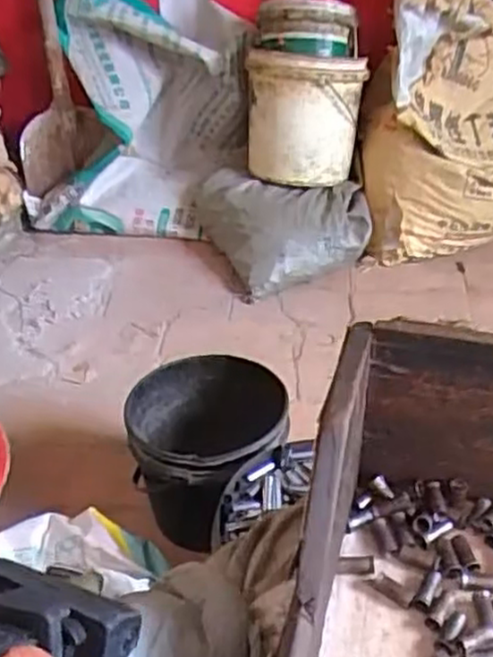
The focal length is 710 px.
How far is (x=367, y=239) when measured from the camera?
156.1 cm

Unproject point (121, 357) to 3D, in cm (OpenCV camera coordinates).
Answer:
(-22.7, 5.3, 132.0)

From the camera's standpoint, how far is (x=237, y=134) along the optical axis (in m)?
1.754

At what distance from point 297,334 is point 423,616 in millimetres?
960

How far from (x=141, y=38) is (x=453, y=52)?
754 mm

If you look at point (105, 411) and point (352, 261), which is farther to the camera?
point (352, 261)

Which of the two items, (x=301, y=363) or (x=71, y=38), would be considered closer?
(x=301, y=363)

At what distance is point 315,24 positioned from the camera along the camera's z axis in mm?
1610

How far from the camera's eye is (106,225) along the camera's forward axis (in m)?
1.648

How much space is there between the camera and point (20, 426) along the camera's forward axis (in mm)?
1204

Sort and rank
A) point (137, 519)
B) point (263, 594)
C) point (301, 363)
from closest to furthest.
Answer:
point (263, 594)
point (137, 519)
point (301, 363)

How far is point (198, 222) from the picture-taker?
1.583 metres

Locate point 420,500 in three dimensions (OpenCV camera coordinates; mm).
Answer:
(118, 116, 475)

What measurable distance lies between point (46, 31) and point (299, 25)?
1.780ft

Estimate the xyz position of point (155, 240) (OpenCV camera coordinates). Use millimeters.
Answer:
(-204, -199, 1630)

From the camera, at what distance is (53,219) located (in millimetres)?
1653

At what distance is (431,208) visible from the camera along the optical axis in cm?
154.8

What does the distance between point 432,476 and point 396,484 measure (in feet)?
0.085

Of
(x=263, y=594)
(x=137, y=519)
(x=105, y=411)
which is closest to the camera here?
(x=263, y=594)

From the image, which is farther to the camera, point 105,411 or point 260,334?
point 260,334

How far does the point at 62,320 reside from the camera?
142.9 centimetres

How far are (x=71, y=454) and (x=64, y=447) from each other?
0.050 feet

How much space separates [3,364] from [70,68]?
2.179 feet
